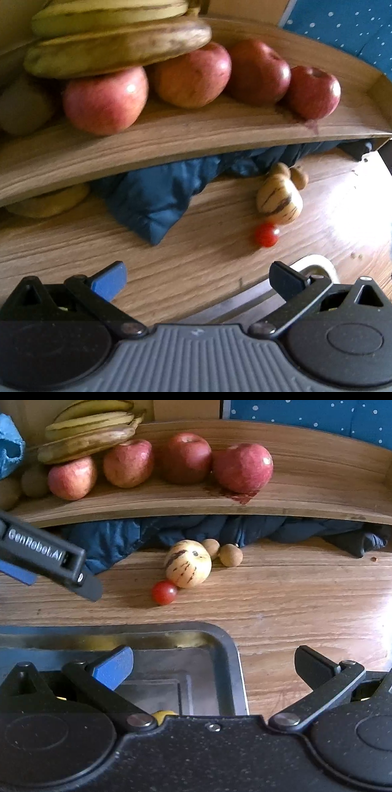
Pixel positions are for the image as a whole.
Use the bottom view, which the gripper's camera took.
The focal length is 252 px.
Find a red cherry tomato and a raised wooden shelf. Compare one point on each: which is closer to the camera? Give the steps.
Red cherry tomato: at (164, 593), depth ~ 24.9 cm
Raised wooden shelf: at (311, 504), depth ~ 27.6 cm
Compare the depths: 24.9 < 27.6
Answer: red cherry tomato
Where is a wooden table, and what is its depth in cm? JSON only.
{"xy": [311, 608], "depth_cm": 26.2}
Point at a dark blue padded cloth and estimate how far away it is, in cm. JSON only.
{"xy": [104, 544], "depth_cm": 27.5}
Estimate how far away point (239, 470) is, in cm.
24.7
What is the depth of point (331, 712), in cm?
5.6
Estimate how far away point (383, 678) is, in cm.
7.4
